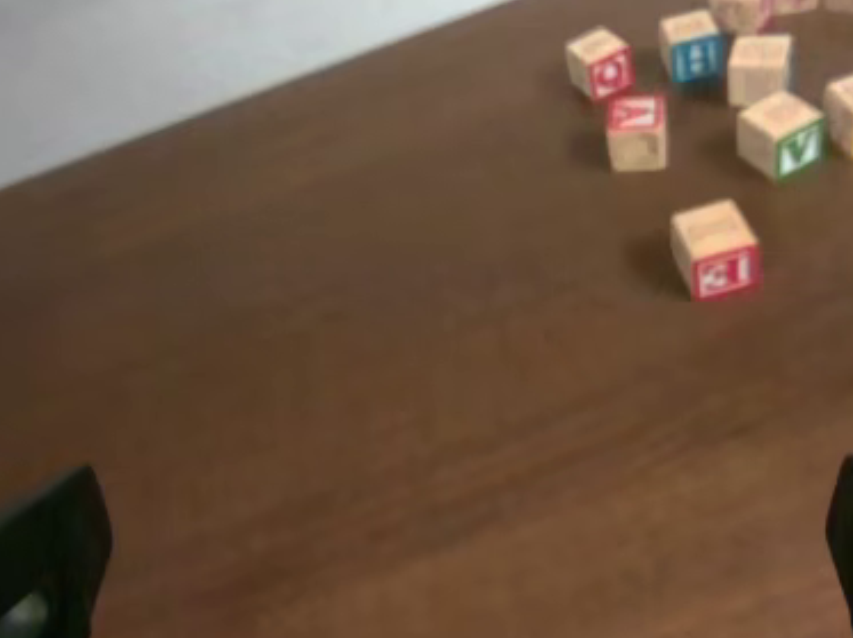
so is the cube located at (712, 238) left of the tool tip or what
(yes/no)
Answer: No
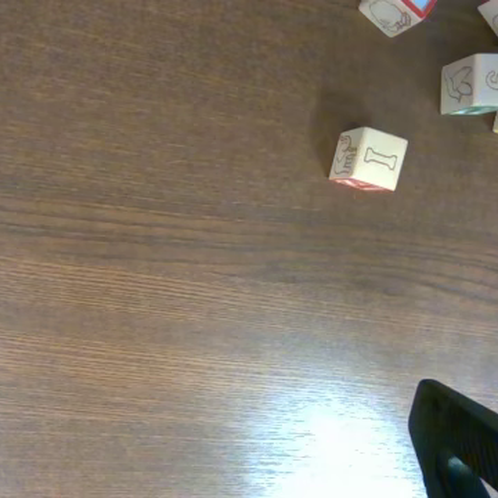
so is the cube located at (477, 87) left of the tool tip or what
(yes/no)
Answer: No
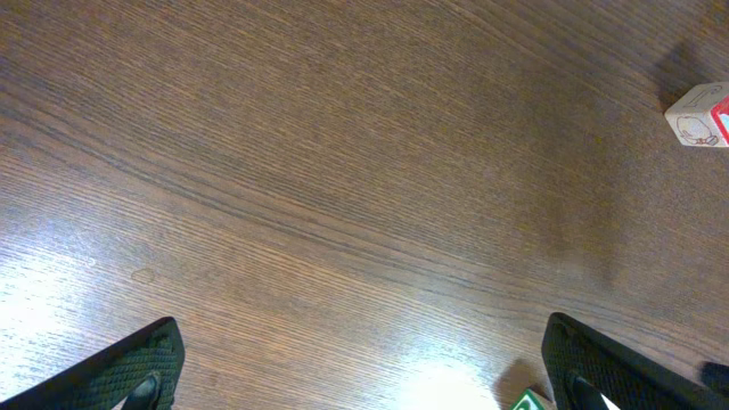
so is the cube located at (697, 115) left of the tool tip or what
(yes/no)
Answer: No
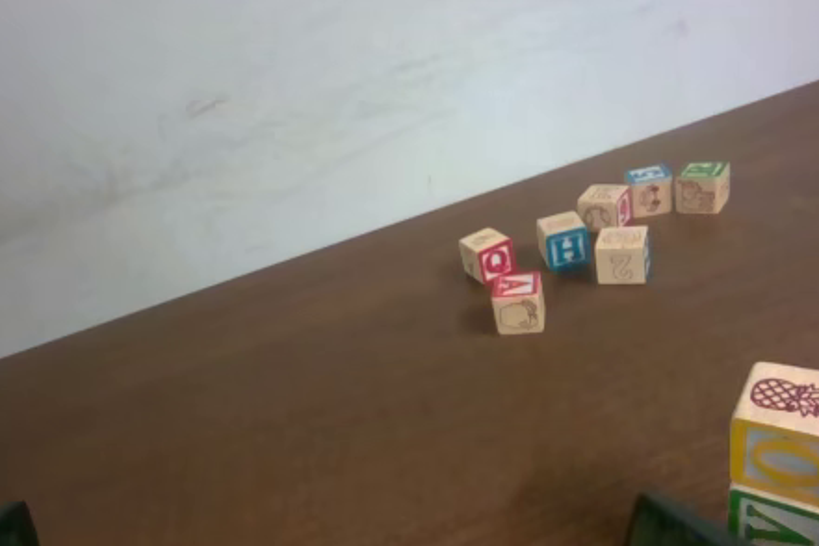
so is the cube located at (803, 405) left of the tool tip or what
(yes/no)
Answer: No
